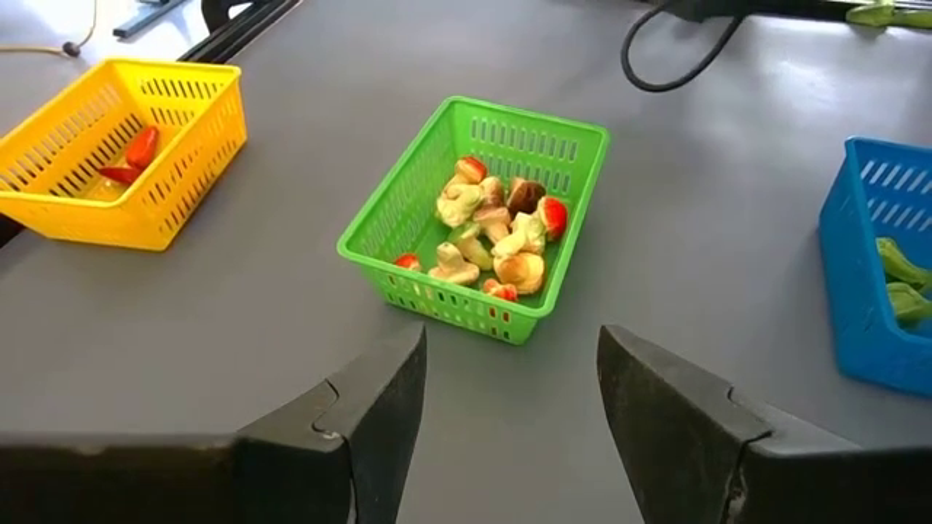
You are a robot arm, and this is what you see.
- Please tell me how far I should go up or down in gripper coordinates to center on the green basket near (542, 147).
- up: 23 millimetres
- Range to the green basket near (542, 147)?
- roughly 317 millimetres
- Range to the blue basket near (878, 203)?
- roughly 305 millimetres
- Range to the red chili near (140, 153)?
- roughly 364 millimetres
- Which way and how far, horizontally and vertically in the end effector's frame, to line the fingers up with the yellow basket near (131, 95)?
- left: 285 millimetres / up: 57 millimetres
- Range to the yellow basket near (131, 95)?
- roughly 377 millimetres
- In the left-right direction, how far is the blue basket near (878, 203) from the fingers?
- right: 256 millimetres
